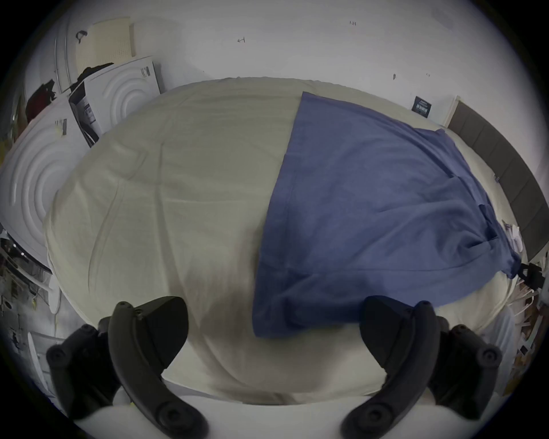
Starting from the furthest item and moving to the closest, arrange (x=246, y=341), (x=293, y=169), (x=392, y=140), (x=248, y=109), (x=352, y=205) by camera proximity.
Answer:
(x=248, y=109)
(x=392, y=140)
(x=293, y=169)
(x=352, y=205)
(x=246, y=341)

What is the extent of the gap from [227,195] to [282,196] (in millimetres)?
58

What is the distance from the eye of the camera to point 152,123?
30.5cm

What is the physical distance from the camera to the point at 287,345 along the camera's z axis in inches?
3.87

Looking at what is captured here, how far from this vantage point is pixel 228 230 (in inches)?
5.64

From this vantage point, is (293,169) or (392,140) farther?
(392,140)

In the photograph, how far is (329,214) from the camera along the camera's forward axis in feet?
0.514

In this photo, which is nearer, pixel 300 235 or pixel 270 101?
pixel 300 235

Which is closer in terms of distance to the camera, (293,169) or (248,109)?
(293,169)

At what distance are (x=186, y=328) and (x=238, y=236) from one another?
87mm

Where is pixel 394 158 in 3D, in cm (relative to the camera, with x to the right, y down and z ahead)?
(20.6, -10.7, 21.8)

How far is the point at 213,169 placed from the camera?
7.33 inches

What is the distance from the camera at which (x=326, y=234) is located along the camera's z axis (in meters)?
0.146

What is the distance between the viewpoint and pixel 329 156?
206 millimetres

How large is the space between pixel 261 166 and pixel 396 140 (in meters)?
0.301

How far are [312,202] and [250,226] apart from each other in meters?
0.067

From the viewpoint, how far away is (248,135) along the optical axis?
23.2 centimetres

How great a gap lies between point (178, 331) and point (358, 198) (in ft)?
0.657

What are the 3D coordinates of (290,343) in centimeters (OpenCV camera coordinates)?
(1.2, 9.3, 9.9)

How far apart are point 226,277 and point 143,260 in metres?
0.089

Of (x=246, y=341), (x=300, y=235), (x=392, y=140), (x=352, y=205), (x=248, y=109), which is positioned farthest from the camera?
(x=248, y=109)

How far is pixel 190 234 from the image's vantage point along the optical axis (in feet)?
0.456

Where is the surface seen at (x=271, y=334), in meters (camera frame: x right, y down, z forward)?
(-0.002, 0.084, 0.100)
